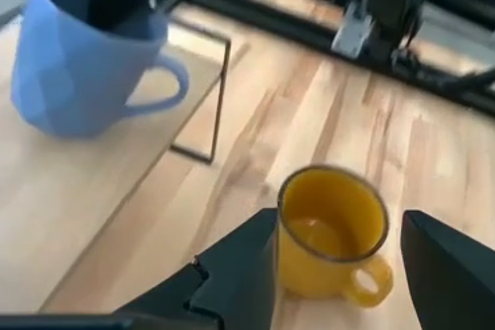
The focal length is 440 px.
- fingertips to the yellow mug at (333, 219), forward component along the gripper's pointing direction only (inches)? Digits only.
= 14.1
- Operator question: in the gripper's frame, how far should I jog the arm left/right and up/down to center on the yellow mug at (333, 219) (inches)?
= right by 0.9, down by 7.6
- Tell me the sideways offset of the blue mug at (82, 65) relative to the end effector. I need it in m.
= left by 0.147
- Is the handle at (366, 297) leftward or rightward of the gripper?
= right
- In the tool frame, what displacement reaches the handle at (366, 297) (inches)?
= right by 2.1, down by 9.3, forward by 10.6
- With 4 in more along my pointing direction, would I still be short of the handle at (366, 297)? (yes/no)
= yes
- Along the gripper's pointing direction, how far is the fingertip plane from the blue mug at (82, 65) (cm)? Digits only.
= 17.2
